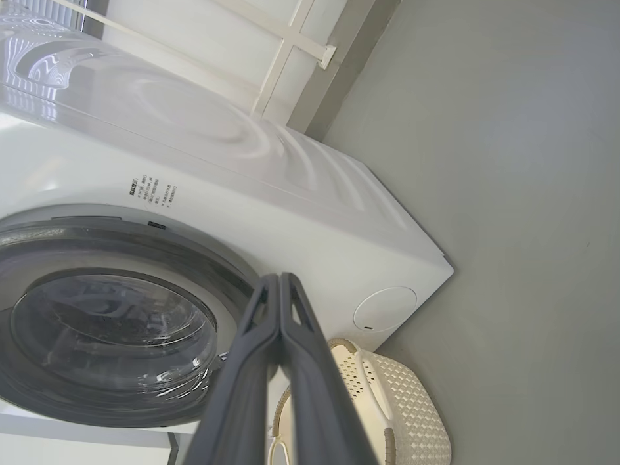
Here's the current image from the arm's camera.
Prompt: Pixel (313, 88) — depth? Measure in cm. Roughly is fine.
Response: 112 centimetres

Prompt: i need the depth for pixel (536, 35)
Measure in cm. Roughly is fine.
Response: 54 centimetres

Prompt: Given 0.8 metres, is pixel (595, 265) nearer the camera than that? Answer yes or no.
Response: yes

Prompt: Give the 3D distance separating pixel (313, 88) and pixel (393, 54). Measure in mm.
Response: 293 millimetres

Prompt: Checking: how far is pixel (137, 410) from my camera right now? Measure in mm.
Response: 515 millimetres

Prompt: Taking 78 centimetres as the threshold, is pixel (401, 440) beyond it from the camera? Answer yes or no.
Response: no

